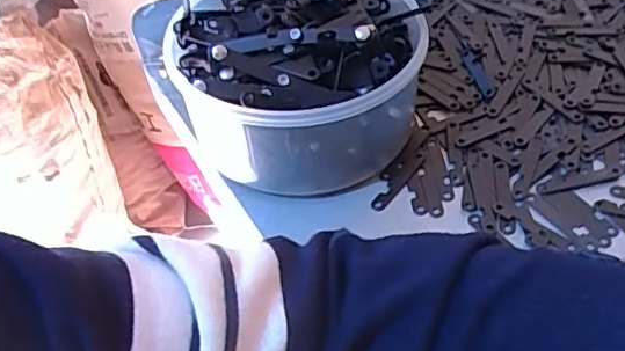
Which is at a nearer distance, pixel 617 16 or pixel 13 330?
pixel 13 330

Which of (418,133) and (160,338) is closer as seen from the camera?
(160,338)

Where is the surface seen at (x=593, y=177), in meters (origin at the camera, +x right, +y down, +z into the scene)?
(0.167, 0.001, 0.375)

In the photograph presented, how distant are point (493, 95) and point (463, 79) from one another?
0.03m

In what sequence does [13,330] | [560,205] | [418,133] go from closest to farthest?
[13,330] → [560,205] → [418,133]

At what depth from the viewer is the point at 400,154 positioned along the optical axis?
15.67 inches

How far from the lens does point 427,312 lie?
0.745 ft

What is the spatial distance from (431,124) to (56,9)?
1.21 m

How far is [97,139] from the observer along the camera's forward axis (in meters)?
1.21

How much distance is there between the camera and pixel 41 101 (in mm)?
1056

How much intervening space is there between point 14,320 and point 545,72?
36.8 cm

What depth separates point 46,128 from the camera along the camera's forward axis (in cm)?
107.3

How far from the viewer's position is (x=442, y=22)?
49.2cm

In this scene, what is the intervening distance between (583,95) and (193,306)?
0.31 metres

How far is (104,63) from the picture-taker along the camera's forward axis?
1.31 metres

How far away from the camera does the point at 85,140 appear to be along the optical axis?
45.10 inches

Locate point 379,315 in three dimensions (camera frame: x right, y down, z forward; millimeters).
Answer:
(25, 51, 229)

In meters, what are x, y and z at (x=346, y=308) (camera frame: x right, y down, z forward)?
(0.013, 0.049, 0.234)

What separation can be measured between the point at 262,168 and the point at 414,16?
0.419ft

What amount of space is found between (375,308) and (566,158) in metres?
0.21

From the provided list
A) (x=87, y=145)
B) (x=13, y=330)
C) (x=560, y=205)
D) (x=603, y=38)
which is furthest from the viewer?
(x=87, y=145)

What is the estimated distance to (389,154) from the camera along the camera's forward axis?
0.40 meters

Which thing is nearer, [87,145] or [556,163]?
[556,163]
